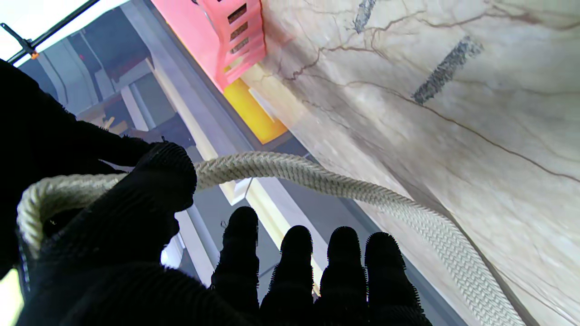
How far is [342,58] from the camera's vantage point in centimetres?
18.5

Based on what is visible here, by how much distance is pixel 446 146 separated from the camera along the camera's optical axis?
151mm

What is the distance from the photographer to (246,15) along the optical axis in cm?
24.0

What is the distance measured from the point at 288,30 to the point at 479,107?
17.5 cm

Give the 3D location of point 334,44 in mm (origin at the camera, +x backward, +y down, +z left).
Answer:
(-182, -94, -37)

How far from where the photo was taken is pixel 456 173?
15.9 centimetres

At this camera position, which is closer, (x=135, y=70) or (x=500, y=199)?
(x=500, y=199)

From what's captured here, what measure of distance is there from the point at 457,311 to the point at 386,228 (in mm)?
137

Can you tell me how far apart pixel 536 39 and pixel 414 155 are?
4.40 inches

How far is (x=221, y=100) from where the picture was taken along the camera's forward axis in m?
0.592

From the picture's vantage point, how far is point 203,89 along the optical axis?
62.0 cm

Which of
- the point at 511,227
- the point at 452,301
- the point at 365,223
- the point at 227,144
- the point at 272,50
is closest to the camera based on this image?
the point at 511,227

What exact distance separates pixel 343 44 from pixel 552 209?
14.9 cm

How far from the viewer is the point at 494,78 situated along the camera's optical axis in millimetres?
100

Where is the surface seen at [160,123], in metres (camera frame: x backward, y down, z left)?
(-0.588, -0.114, 0.292)

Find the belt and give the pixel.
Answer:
(316, 174)

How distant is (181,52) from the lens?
0.709m

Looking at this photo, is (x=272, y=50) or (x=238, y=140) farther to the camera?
(x=238, y=140)
